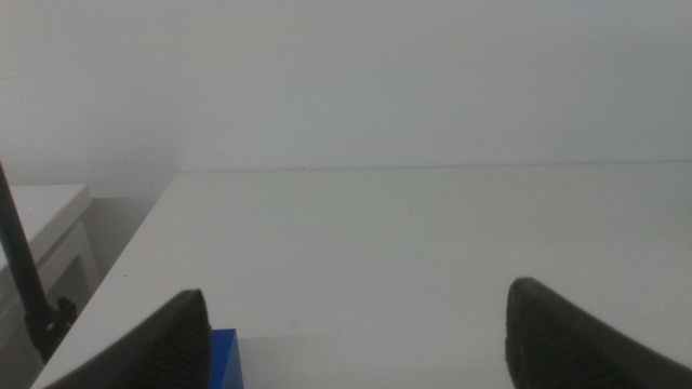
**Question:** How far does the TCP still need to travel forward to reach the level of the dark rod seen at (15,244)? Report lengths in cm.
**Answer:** 27.5 centimeters

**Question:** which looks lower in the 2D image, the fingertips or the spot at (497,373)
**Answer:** The spot at (497,373)

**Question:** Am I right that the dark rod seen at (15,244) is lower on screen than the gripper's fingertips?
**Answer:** No

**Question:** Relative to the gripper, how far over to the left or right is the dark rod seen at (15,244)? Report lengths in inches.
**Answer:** Left 11.2 inches

